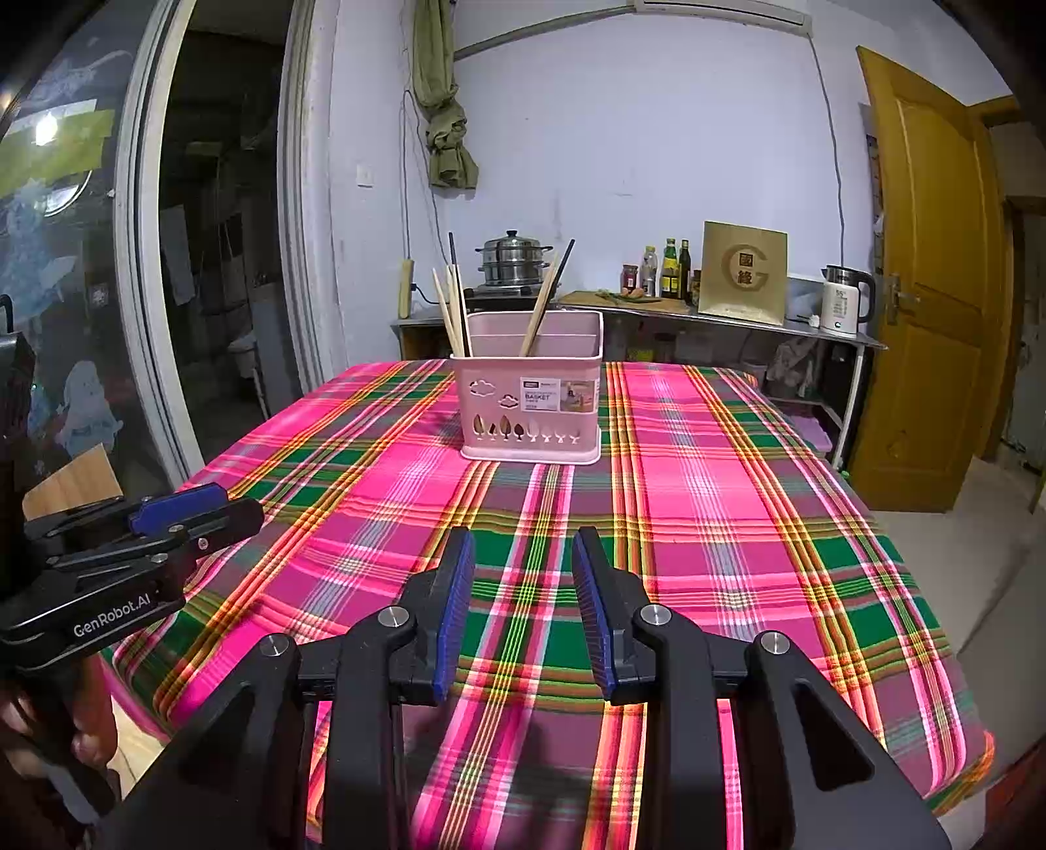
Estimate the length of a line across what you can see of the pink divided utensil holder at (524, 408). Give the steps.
Real size ≈ 13.8 cm
Opposite edges: (457, 387), (599, 387)
Apparent size = 599 - 457 = 142 px
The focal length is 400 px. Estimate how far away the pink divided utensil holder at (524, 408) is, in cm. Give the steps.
Distance = focal length · real size / apparent size = 400 · 13.8 / 142 = 38.9 cm
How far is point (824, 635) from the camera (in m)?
0.178
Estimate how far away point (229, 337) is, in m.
2.534
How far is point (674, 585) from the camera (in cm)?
24.4
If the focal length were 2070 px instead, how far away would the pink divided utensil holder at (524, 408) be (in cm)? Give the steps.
Distance = focal length · real size / apparent size = 2070 · 13.8 / 142 = 201.2 cm
